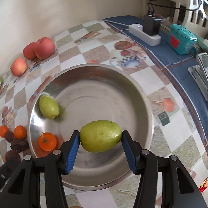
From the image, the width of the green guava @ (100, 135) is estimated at 0.048 meters.
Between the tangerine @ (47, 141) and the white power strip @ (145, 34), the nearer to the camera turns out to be the tangerine.
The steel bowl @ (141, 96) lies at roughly 0.153 meters from the camera.
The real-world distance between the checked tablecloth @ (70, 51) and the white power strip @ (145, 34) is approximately 0.233 meters.
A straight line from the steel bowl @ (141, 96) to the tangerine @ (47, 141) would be 0.179 meters long.
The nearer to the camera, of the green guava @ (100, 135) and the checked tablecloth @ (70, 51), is the green guava.
